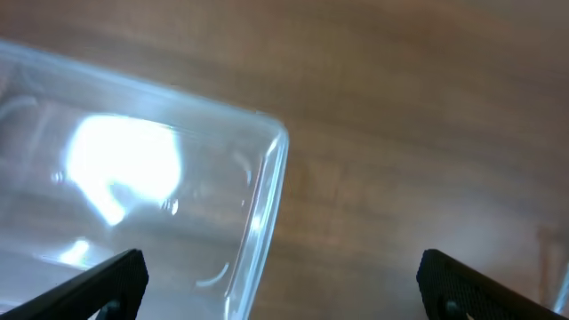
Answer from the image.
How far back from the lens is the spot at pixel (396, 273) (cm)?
33.3cm
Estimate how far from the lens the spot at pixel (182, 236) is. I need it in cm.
30.5cm
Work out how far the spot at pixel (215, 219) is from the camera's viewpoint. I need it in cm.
31.2cm
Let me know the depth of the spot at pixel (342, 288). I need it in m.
0.321m
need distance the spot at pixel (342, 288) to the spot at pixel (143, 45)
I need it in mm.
357mm
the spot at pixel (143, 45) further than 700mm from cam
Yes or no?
No
